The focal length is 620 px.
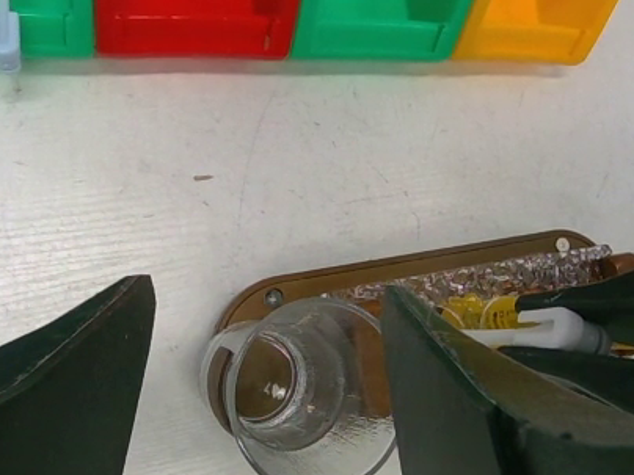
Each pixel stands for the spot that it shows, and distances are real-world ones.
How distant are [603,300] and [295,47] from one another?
25.9 cm

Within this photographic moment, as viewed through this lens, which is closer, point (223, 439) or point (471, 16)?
point (223, 439)

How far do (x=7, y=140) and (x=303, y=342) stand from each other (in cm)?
21.3

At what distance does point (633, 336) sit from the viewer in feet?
0.70

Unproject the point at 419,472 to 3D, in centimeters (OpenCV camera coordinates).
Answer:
(1.8, 4.1, 10.8)

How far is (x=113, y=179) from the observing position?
1.237 feet

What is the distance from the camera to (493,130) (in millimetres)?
482

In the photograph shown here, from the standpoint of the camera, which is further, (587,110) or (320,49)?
(587,110)

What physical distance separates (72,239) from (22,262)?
31mm

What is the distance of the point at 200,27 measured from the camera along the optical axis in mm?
367

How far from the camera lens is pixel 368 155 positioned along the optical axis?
1.446ft

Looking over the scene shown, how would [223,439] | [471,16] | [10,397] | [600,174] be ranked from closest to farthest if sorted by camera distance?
[10,397] < [223,439] < [471,16] < [600,174]

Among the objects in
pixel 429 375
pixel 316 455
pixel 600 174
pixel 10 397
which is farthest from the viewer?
pixel 600 174

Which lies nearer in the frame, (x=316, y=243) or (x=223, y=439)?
(x=223, y=439)

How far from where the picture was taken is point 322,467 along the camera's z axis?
278 millimetres

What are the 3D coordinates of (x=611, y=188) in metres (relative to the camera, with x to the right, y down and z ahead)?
(0.241, -0.040, 0.515)

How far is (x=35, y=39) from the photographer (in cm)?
33.8

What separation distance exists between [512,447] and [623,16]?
58.3cm

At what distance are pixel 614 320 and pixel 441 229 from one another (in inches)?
9.73

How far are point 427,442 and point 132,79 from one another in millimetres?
345

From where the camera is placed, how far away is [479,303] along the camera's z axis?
344 mm

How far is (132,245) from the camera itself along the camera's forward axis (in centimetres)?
37.6

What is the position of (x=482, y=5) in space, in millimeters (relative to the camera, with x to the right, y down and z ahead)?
(111, -156, 415)
